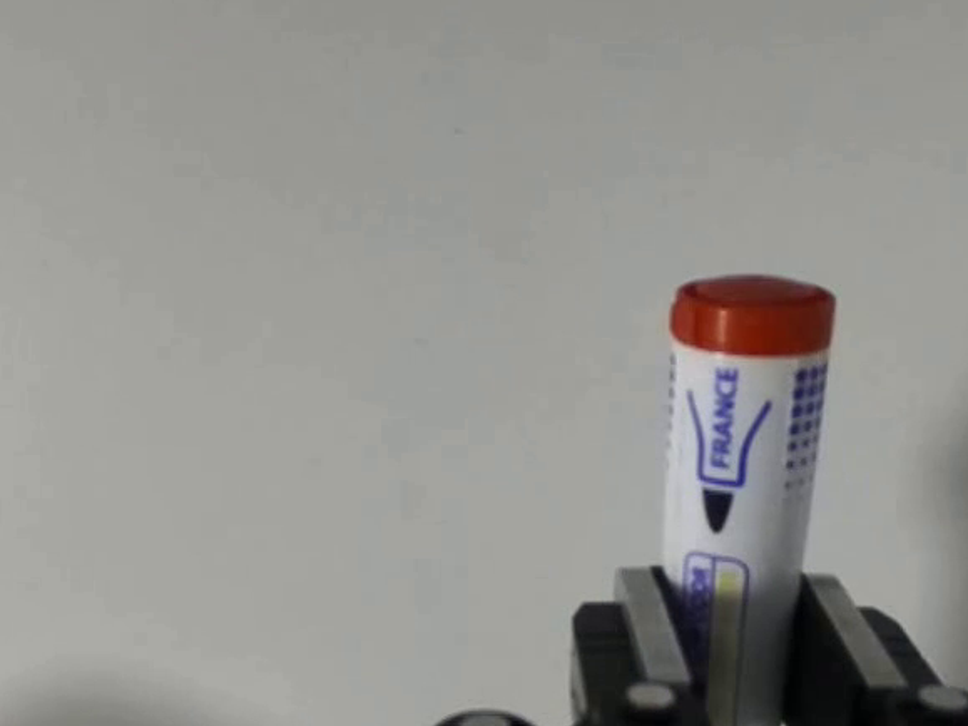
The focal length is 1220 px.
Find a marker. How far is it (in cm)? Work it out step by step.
Location: (748, 322)
Opposite edges: (665, 520), (804, 535)
Size in pixels = √((804 − 665)² + (535 − 520)²) = 140 px
Actual size ≈ 1.8 cm
Depth = focal length × actual size / size in pixels = 1220 × 1.8 / 140 = 15.7 cm
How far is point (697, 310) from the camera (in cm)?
15.0
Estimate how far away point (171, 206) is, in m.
0.210
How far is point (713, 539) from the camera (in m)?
0.159
